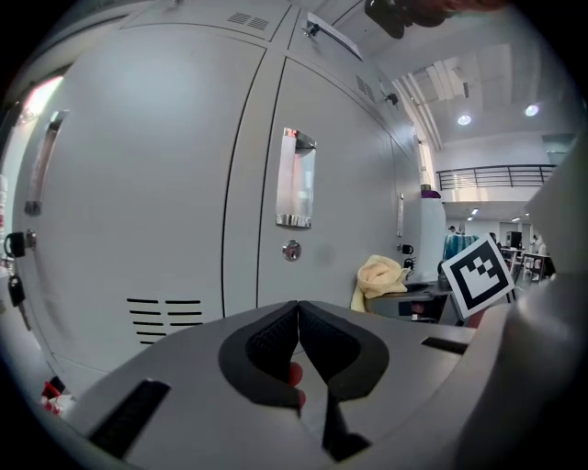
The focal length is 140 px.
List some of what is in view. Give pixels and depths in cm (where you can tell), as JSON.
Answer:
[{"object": "handle", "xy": [297, 179], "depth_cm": 13.8}, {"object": "round lock", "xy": [290, 250], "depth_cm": 13.9}, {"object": "yellow cloth", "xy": [378, 274]}]

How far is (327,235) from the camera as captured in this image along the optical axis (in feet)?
0.536

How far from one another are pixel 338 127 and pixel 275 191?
0.484 ft

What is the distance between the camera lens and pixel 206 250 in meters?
0.099

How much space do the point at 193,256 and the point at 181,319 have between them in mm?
59

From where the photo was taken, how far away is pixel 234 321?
74 millimetres

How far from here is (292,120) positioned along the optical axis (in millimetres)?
131

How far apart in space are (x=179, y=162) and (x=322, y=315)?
15.5 cm

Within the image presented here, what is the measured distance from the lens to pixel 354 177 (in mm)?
186

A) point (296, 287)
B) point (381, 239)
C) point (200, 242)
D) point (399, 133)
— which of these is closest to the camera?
point (200, 242)

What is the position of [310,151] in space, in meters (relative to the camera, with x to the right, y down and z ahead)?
(0.017, -0.095, 0.145)

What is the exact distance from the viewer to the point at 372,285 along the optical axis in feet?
0.567

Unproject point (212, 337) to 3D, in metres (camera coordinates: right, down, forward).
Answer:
(-0.043, 0.054, 0.056)

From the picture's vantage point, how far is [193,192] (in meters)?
0.092

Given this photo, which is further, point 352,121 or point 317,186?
point 352,121

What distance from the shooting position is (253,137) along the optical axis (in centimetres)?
11.1

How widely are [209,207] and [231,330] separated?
8.9cm

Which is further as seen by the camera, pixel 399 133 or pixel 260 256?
pixel 399 133
